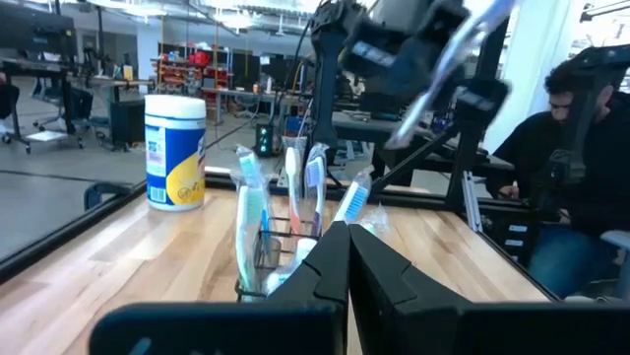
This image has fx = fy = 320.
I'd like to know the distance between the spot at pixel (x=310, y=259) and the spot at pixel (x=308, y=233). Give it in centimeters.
~31.7 cm
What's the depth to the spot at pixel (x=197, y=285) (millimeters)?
~444 mm
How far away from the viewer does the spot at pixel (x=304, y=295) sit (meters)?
~0.061 m
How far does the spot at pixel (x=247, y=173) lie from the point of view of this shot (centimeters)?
~34.2 cm
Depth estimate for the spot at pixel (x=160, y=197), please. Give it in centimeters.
~65.1 cm
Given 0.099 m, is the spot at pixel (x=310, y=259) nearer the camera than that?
yes
